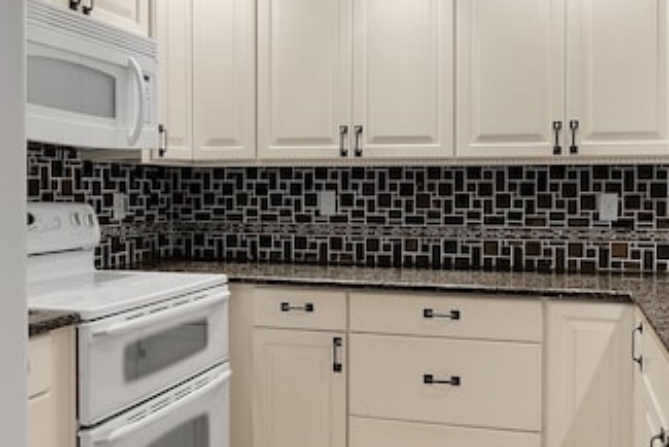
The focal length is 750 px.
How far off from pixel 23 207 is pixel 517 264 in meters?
2.13

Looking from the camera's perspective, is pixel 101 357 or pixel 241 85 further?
pixel 241 85

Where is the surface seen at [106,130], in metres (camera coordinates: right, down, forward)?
(-0.73, -0.30, 2.40)

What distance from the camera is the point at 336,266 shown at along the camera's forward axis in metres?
3.18

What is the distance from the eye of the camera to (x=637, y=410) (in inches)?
88.4

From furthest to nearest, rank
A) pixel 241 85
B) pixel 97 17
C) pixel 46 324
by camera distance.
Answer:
1. pixel 241 85
2. pixel 97 17
3. pixel 46 324

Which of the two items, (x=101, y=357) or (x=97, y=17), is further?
(x=97, y=17)

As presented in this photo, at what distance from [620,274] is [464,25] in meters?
1.13

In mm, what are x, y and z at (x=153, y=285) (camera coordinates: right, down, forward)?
(-575, 193, 2422)

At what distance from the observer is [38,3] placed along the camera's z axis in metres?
2.08

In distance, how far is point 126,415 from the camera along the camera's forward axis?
215 centimetres

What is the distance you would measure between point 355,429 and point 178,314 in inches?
31.7

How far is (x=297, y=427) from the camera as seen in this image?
2.79 m

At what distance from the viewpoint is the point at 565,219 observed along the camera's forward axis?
299 centimetres

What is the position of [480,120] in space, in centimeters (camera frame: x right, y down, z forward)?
(55, -39, 277)

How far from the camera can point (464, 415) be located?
2.60 m

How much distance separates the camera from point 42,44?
2.12 m

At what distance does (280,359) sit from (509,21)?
1.51 meters

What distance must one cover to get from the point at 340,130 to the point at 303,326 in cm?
78

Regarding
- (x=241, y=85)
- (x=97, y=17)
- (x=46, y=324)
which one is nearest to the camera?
(x=46, y=324)

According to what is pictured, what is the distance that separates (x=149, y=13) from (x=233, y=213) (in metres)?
1.00

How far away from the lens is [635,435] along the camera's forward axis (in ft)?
7.68
